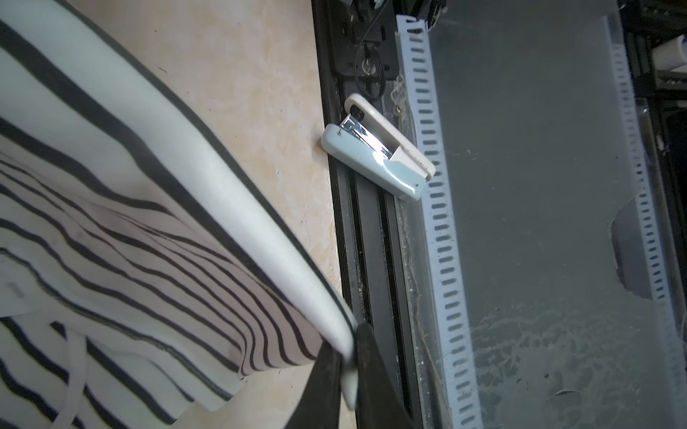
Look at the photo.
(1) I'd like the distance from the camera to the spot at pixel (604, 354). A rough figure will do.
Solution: It's roughly 31 cm from the lens.
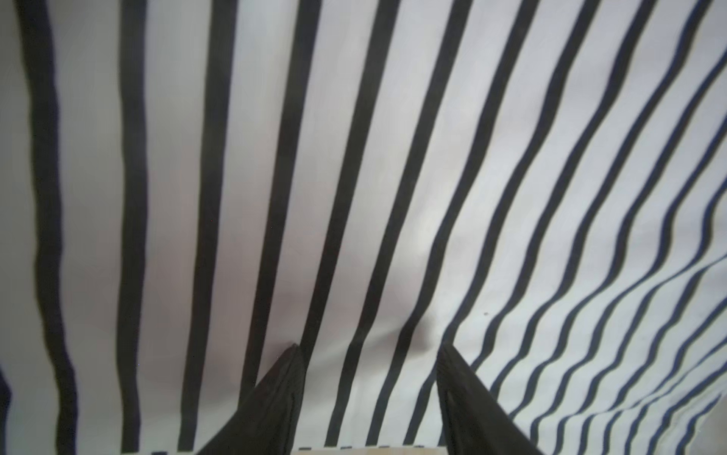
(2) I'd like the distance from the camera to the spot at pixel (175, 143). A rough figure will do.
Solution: It's roughly 7 cm from the lens.
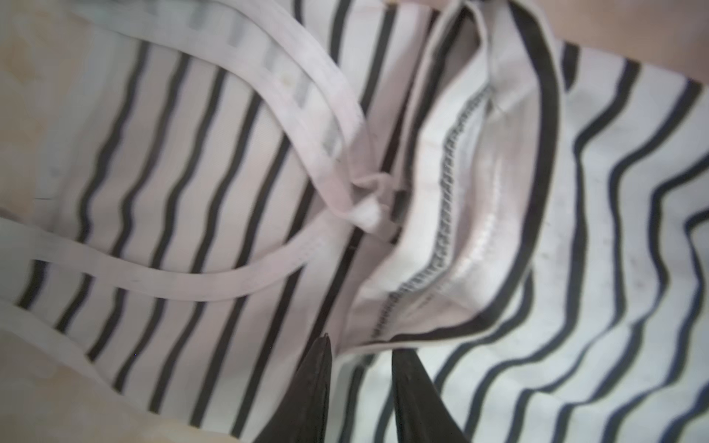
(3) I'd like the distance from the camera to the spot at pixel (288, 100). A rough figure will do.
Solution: It's roughly 11 cm from the lens.
